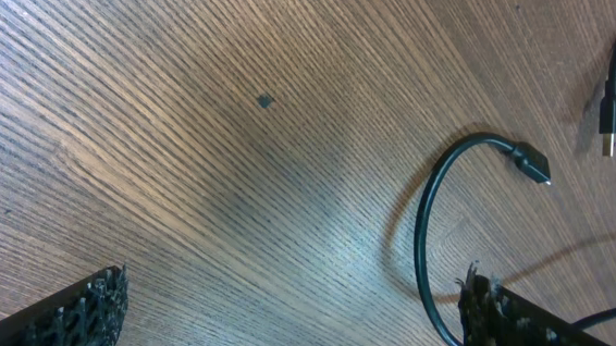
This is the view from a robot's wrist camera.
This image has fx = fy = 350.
[request] Give me the range from the camera to the spot at pixel 488,39. Give it in metres. Reply in plain English.
[reply] Somewhere near 0.158 metres.
[request] In this picture, how far from the camera is the spot at pixel 344,185? Give it in metres. Reply in plain English.
[reply] 0.158 metres.
[request] I want to know how far the spot at pixel 66,321 is from the camera. Give it in metres. Reply in plain English.
[reply] Looks like 0.071 metres.
